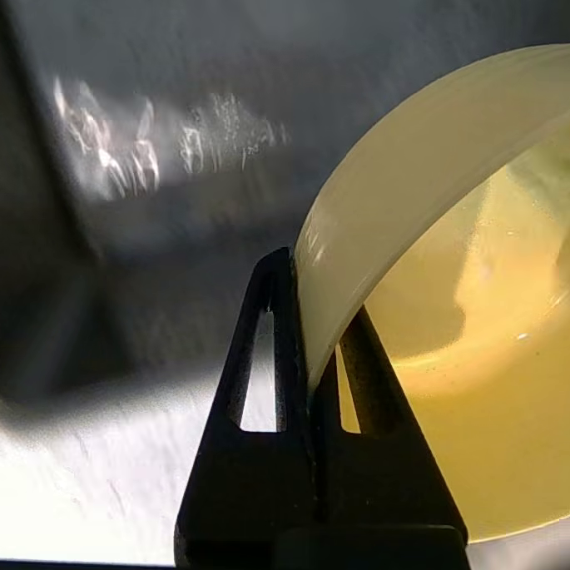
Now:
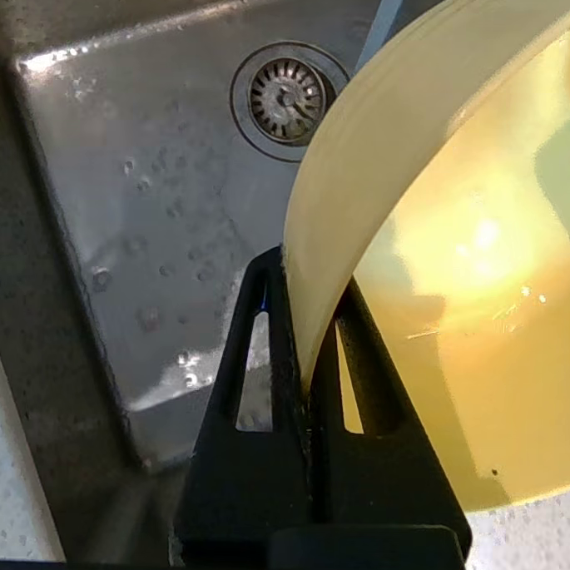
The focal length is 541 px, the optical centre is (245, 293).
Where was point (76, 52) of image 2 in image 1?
out of view
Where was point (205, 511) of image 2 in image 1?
on the gripper
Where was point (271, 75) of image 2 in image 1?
out of view
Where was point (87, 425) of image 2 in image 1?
[21, 212]
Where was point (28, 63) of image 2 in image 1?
out of view
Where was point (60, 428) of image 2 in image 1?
out of view
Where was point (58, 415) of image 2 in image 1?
out of view
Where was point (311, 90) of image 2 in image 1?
out of view
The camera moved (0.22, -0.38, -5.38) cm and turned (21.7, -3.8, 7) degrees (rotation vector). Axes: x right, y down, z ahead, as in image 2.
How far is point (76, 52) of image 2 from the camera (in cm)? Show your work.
Same point in image 1: out of view, so can't triangulate
Depth by eye ≈ 44.5 cm
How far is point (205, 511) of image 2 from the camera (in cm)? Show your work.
Same point in image 1: it moves with the camera, so can't triangulate
Depth by eye ≈ 7.3 cm
